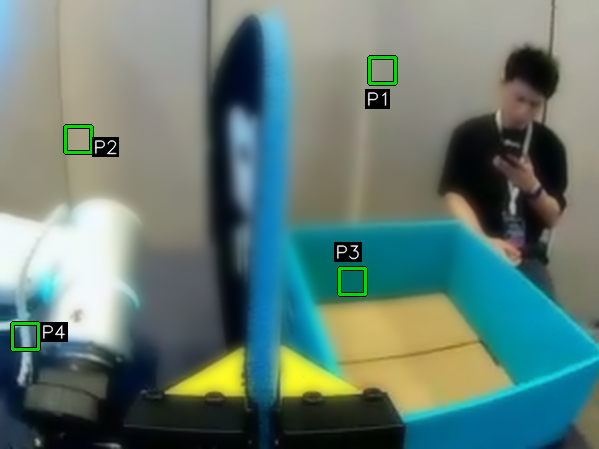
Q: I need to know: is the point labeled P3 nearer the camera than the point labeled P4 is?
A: nope
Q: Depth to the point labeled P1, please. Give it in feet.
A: 5.4 feet
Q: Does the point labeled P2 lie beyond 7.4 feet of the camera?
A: nope
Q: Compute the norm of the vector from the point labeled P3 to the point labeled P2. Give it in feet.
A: 5.2 feet
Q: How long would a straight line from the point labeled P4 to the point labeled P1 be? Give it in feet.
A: 5.3 feet
